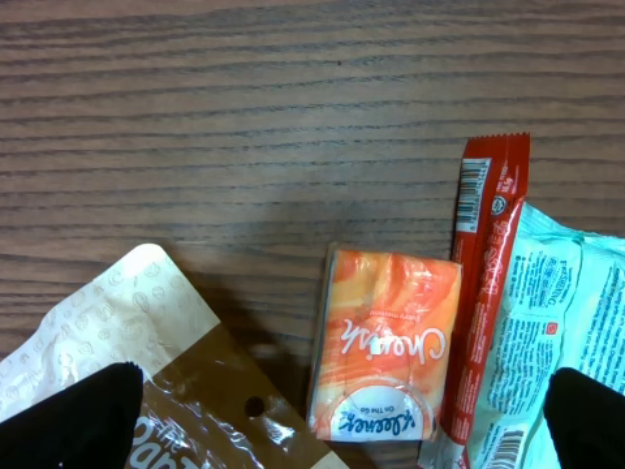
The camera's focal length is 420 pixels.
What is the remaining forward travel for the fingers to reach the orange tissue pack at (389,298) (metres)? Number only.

0.065

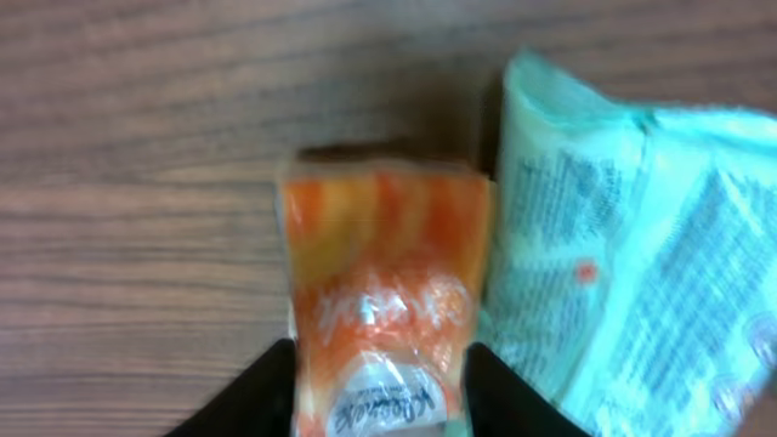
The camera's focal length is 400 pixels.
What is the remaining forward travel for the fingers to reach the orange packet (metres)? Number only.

0.014

